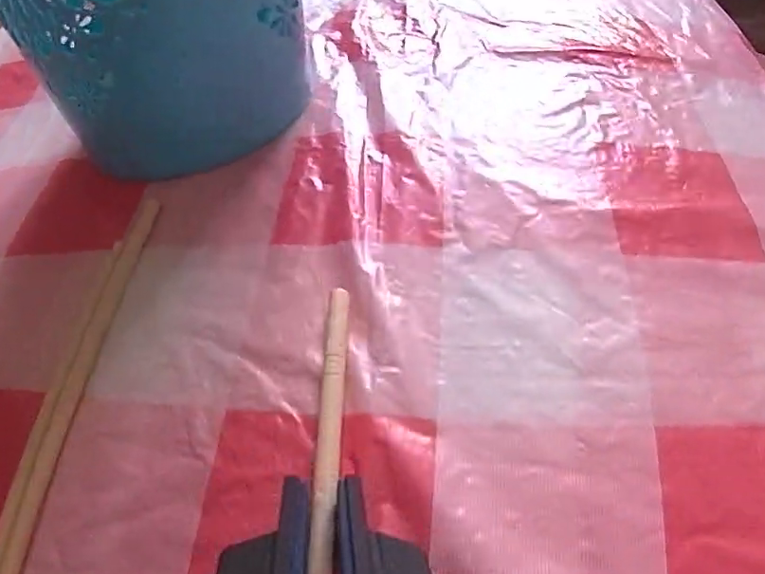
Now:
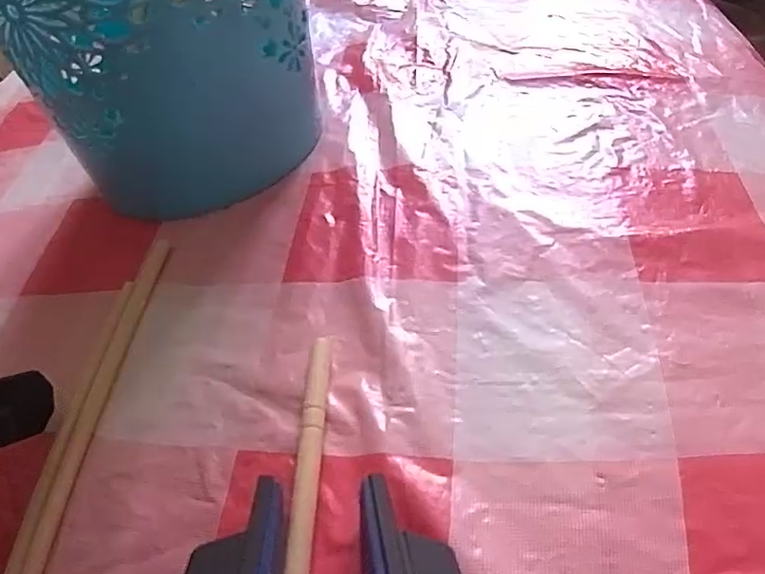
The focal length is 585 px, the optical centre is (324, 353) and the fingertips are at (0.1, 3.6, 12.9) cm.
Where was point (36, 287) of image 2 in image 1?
[22, 247]
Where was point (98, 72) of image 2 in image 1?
[89, 33]
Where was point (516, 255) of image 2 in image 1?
[501, 224]
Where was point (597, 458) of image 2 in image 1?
[577, 424]
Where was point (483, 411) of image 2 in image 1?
[467, 374]
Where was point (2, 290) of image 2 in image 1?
out of view
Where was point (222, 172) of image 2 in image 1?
[211, 134]
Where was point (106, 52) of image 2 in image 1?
[98, 14]
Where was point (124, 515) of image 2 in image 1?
[113, 474]
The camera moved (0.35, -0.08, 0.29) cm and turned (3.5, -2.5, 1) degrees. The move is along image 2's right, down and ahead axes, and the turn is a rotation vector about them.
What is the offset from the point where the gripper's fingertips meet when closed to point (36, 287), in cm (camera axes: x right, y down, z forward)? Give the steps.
Match in image 1: (22, 247)
Lens distortion: too large to triangulate
Estimated depth: about 20.7 cm
Right of the camera: about -11.2 cm
Down from the camera: about -2.6 cm
Offset = (right, down, depth) - fingertips = (-11.2, -2.6, 20.7) - (0.1, 3.6, 12.9) = (-11.3, -6.2, 7.8) cm
Would closing now pinch that exact spot? no
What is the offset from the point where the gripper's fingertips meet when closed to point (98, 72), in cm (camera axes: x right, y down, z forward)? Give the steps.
Match in image 1: (89, 33)
Lens distortion: too large to triangulate
Estimated depth: about 15.6 cm
Right of the camera: about -7.0 cm
Down from the camera: about -8.7 cm
Offset = (right, down, depth) - fingertips = (-7.0, -8.7, 15.6) - (0.1, 3.6, 12.9) = (-7.1, -12.3, 2.7) cm
Would closing now pinch that exact spot? no
